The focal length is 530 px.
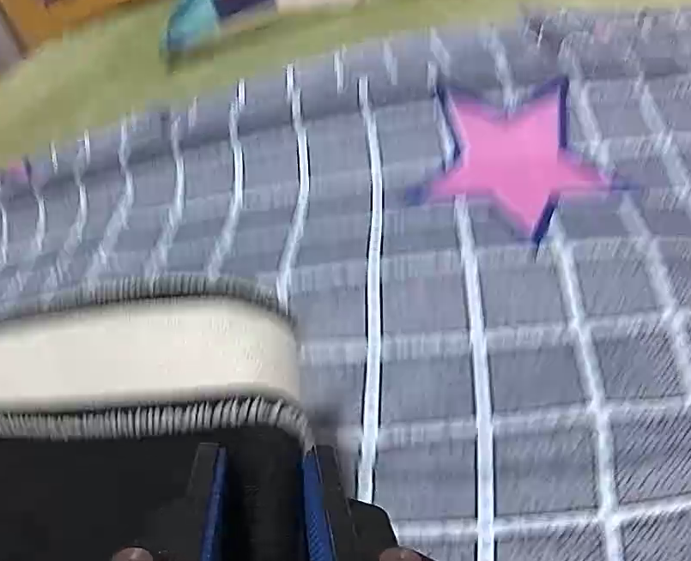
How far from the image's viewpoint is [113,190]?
1.156 ft

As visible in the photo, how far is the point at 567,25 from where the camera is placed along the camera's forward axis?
383 mm

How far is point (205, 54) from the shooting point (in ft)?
1.86

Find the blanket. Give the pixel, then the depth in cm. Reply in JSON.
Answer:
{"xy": [684, 386], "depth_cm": 17.1}

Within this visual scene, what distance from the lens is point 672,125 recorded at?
0.853 ft

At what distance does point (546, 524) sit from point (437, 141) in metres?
0.21

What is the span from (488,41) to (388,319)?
28.5cm

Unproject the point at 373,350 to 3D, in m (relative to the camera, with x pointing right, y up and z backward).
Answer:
(0.012, -0.029, -0.218)

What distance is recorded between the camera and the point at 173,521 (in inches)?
3.38

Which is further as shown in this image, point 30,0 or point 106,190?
point 30,0

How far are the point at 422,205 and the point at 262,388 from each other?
160 mm

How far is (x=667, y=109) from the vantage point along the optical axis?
10.35 inches

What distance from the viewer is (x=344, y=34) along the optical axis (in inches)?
19.58

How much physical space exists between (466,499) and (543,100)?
0.23 meters

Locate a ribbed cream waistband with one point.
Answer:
(57, 356)

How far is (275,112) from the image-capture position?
1.069 ft

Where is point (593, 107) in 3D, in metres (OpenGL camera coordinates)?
(0.147, 0.102, -0.276)

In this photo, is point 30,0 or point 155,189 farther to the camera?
point 30,0

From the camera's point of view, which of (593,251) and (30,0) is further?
(30,0)
